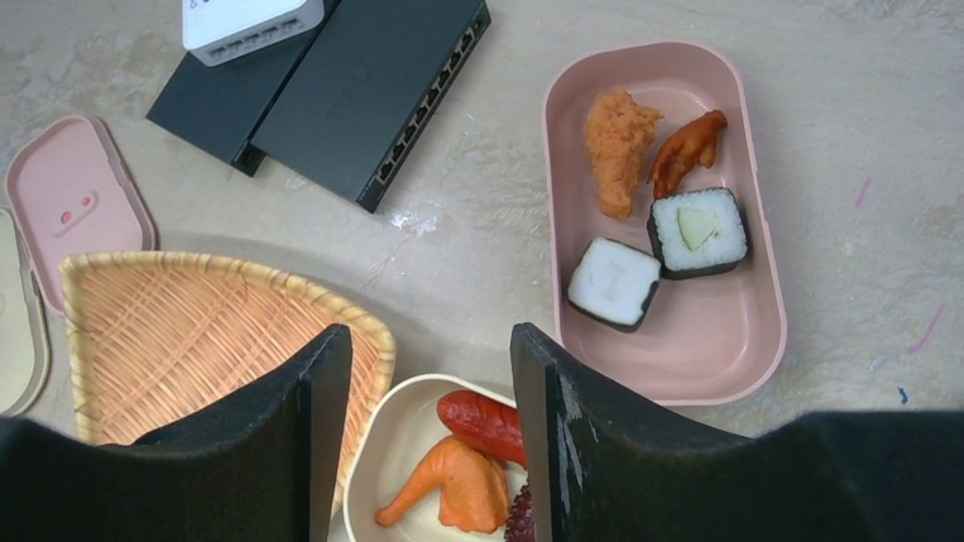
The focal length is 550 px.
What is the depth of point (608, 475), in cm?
6.5
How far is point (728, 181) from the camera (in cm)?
29.4
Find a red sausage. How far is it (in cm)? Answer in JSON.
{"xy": [478, 418], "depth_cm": 27.4}
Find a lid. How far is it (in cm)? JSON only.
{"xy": [80, 214], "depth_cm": 43.6}
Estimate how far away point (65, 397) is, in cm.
40.0
